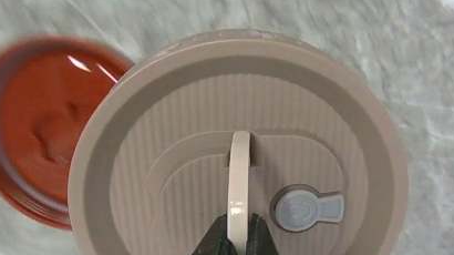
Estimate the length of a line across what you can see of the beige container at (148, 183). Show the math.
Real size ≈ 10.7 cm
Opposite edges: (71, 162), (406, 171)
Size in the image = √((406 − 71)² + (171 − 162)²) = 335 px
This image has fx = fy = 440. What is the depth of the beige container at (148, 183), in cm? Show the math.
Distance = focal length × real size ÷ size in the image = 440 × 10.7 ÷ 335 = 14.1 cm
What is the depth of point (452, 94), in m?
0.254
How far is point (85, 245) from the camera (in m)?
0.146
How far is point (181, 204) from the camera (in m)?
0.148
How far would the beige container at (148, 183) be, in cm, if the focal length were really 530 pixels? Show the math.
Distance = focal length × real size ÷ size in the image = 530 × 10.7 ÷ 335 = 16.9 cm
